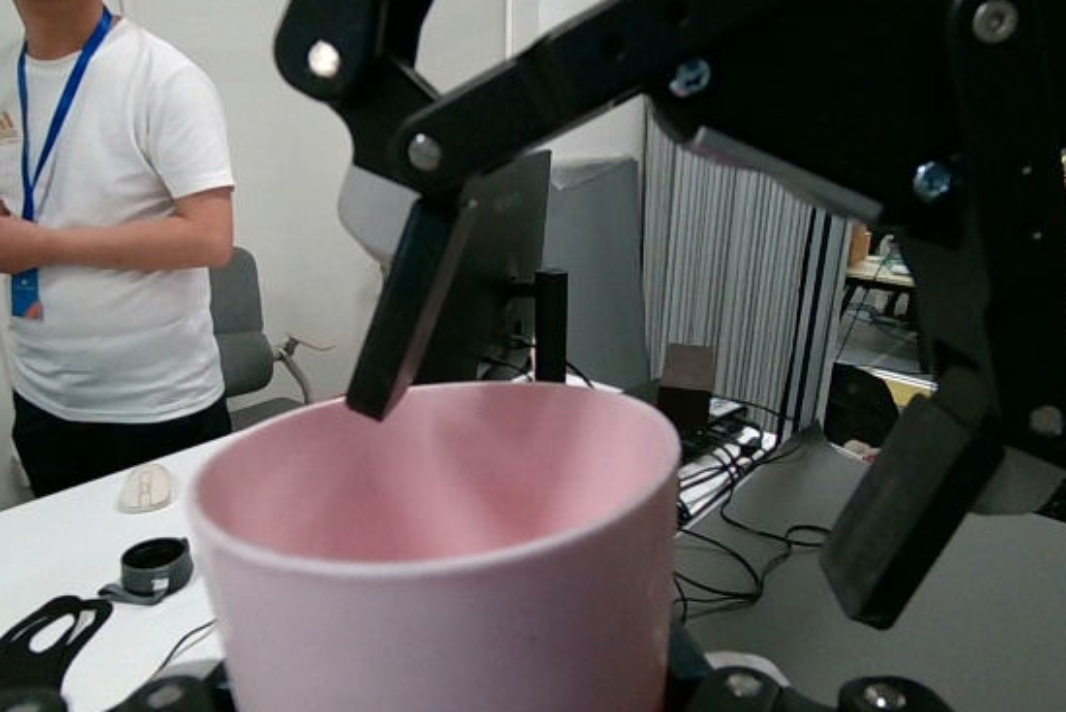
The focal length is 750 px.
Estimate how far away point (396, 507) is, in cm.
14.4
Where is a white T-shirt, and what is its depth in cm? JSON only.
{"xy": [123, 342], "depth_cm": 115.2}
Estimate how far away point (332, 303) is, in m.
2.63
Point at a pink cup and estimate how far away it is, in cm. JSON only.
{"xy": [437, 579], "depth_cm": 8.1}
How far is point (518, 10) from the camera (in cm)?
213.0
